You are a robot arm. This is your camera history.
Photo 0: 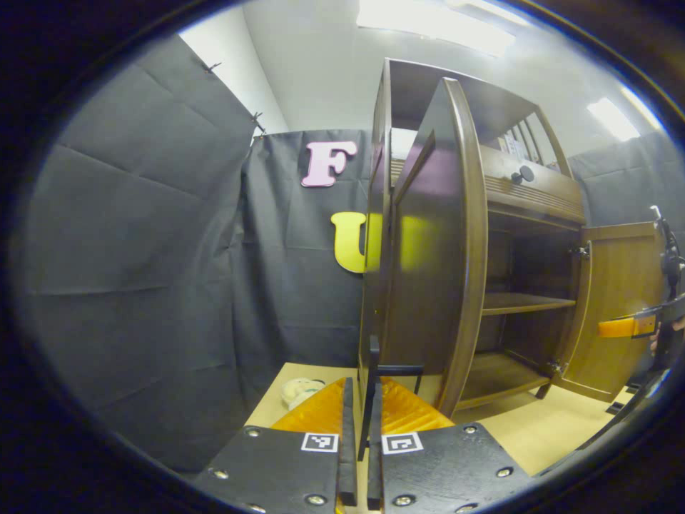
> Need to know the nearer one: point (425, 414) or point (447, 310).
Point (425, 414).
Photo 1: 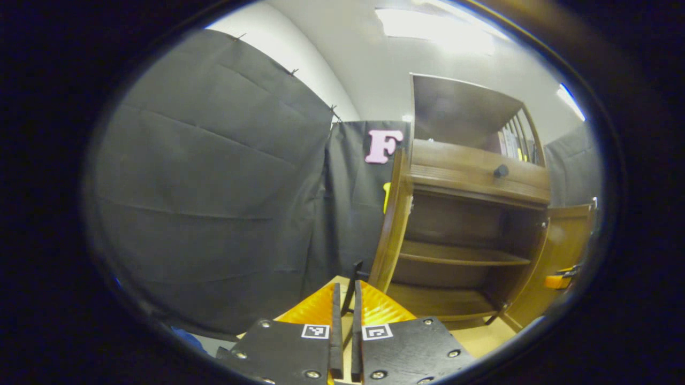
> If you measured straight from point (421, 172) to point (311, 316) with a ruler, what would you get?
25.0 centimeters.
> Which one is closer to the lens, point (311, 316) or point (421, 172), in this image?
Point (311, 316).
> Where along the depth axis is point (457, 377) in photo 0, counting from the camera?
7.8 centimeters.
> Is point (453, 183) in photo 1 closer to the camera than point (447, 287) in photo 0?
Nope.
